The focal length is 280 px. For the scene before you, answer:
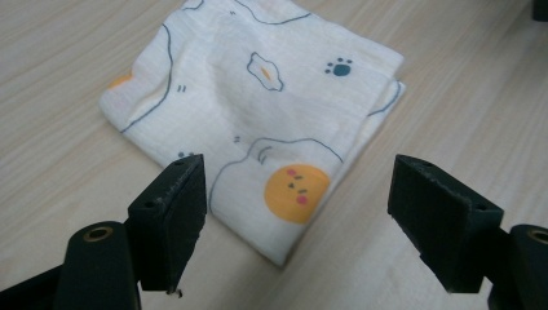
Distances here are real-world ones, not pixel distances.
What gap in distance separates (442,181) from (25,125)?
0.231m

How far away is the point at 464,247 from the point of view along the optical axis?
0.069 meters

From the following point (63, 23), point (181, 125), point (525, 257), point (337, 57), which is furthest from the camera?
point (63, 23)

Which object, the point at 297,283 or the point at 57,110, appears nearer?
the point at 297,283

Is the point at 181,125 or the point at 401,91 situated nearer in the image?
the point at 181,125

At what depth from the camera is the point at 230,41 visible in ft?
0.607

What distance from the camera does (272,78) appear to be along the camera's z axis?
0.180 m

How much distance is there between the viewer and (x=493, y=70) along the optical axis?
0.199 m

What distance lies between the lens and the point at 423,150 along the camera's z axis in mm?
172

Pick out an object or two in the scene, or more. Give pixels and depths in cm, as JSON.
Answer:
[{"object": "cloth", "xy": [259, 102], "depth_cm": 16.7}]

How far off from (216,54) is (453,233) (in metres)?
0.162

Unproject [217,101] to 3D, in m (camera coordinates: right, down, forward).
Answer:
(-0.035, -0.033, 0.172)

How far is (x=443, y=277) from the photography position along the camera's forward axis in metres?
0.074

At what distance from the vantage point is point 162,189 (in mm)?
74

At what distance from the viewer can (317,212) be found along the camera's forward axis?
0.154 meters

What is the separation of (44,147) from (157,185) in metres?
0.146

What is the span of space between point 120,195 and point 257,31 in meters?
0.139

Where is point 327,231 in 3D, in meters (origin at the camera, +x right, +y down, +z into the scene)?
(0.029, 0.041, 0.152)
